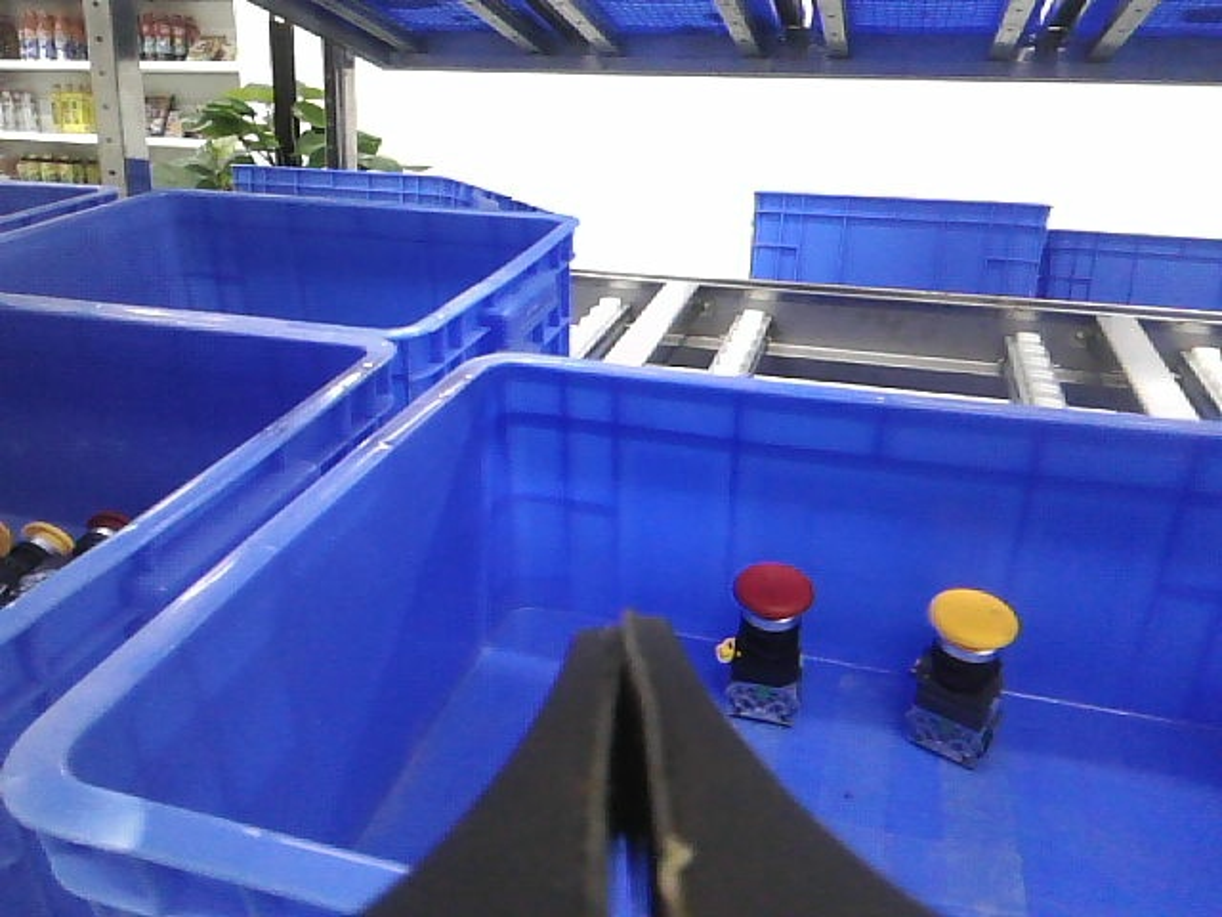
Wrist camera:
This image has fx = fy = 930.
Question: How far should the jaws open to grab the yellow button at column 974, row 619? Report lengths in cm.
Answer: 3.7

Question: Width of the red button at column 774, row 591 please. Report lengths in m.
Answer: 0.037

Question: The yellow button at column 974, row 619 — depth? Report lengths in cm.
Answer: 41.4

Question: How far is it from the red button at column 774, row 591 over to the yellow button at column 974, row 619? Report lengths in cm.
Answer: 8.7

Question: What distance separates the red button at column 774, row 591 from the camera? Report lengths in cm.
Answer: 43.5

